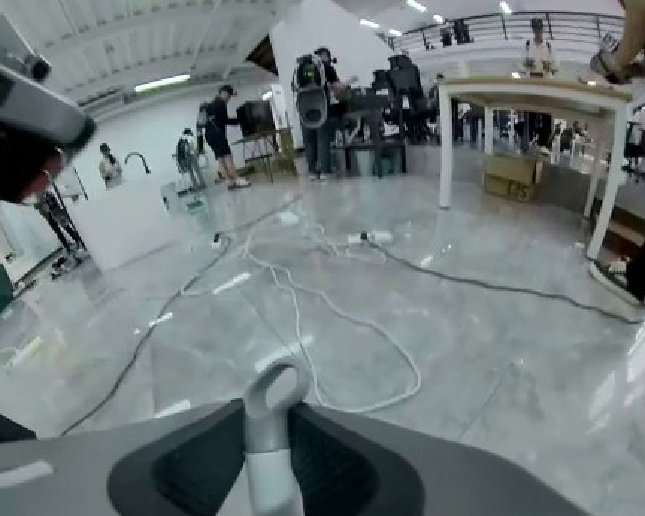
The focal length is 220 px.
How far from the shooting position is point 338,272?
3.000 ft

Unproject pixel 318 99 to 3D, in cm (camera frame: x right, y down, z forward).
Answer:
(2.3, -176.7, 234.4)

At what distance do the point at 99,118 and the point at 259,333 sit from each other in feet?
21.846

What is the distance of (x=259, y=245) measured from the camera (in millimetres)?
1254

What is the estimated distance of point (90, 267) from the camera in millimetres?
1535

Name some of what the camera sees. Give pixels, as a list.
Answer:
- broom (275, 504)

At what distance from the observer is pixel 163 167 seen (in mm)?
4877

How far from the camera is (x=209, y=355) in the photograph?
57.2cm

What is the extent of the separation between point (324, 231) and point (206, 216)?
1.506m

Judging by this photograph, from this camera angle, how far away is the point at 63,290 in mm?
1199

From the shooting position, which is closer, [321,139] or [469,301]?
[469,301]

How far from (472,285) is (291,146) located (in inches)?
175.53

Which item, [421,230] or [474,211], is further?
[474,211]

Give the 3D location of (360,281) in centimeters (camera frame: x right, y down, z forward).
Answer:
(14.2, 8.4, 84.7)

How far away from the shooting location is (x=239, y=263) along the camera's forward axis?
108.7 centimetres

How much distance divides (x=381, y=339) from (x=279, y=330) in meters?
0.298

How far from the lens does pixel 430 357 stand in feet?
1.746
